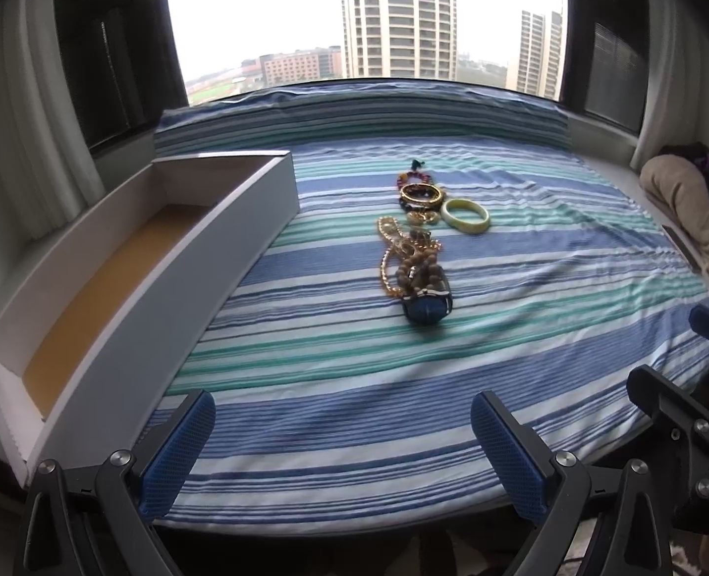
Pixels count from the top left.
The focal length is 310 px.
From the camera, how far is the spot at <356, 510>, in centimeters? Tell me briefly. -> About 18.5 cm.
From the camera, how far is the spot at <510, 437>, in centimeters? Tell me briefly. -> About 7.7 cm.
From the camera, how far is the spot at <145, 387>, in centimeters? Tell me briefly. -> About 22.5 cm.
From the camera, how far is the spot at <436, 180>, in centimeters? Tell me briefly. -> About 52.3 cm.
